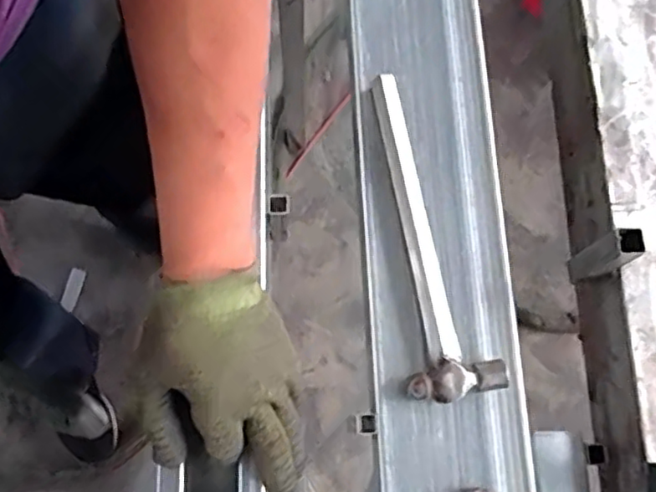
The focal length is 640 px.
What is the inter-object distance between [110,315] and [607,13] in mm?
1073

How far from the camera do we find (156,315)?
43.9 cm

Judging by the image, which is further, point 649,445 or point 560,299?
point 560,299

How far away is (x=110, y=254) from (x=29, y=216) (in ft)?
0.604

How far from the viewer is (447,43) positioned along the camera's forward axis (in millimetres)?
747

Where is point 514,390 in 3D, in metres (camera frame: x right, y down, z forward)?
(0.180, 0.140, 0.625)

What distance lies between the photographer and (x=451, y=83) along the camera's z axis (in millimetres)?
740

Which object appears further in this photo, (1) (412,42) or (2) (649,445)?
(1) (412,42)

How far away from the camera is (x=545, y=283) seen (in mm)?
1387

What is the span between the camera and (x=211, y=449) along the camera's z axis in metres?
0.436

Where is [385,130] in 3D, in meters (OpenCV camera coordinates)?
(0.061, -0.123, 0.705)

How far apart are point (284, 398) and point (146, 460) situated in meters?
0.928

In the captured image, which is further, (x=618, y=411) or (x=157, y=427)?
(x=618, y=411)

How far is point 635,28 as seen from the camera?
2.334 ft

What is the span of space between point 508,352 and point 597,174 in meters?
0.207

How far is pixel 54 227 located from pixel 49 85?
2.811 ft

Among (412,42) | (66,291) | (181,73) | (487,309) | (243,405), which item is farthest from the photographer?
(66,291)

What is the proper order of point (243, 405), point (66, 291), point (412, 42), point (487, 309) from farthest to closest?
point (66, 291) → point (412, 42) → point (487, 309) → point (243, 405)

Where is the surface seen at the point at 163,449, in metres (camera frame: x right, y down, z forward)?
(-0.116, 0.144, 0.445)

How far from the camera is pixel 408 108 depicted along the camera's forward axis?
27.64 inches

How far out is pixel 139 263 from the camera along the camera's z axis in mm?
1407

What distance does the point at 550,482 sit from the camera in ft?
2.010
